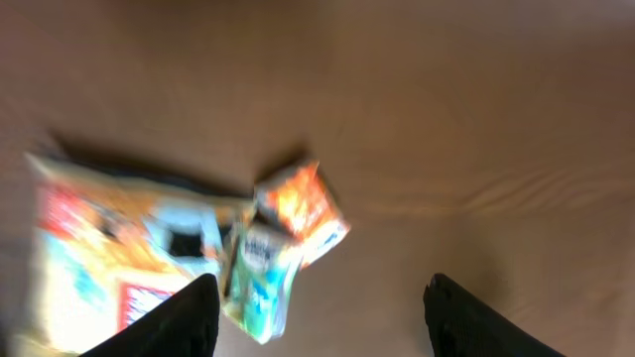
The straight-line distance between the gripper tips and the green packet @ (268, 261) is 0.138 m.
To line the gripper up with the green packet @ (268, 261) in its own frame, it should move 0.036 m to the left and 0.079 m down.
